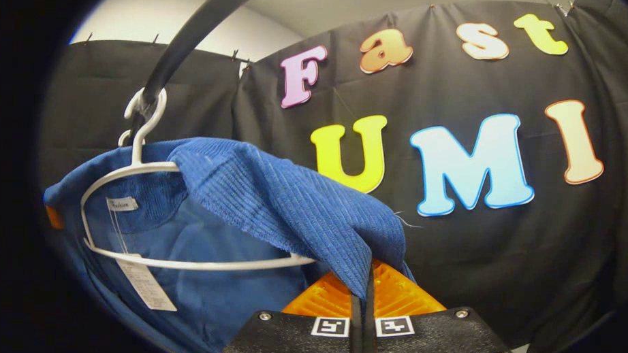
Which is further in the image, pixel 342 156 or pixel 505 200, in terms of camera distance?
pixel 342 156

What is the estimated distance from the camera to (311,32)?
6.878 feet

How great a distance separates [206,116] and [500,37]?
1.59 metres

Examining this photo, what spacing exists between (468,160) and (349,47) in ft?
2.39

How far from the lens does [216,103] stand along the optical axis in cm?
124.7

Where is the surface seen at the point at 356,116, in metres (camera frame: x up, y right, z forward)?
(0.245, 0.149, 0.749)

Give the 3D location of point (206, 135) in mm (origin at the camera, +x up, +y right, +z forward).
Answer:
(271, -684, 1233)

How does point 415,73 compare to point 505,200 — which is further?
point 415,73

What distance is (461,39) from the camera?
503 millimetres

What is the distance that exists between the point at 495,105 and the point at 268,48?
2.29 meters

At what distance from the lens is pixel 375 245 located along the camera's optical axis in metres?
0.12

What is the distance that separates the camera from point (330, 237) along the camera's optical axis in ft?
0.34

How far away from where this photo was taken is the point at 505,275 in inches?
15.40

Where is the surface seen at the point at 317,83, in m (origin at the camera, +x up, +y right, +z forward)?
(0.460, 0.001, 0.880)

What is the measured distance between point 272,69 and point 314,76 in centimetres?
34.2

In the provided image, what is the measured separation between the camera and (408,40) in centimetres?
63.4

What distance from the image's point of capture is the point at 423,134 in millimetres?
588

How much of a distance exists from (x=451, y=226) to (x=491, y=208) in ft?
0.44

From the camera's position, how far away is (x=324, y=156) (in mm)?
823

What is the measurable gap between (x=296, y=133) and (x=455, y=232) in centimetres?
73.9

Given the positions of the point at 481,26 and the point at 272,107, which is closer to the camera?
the point at 481,26
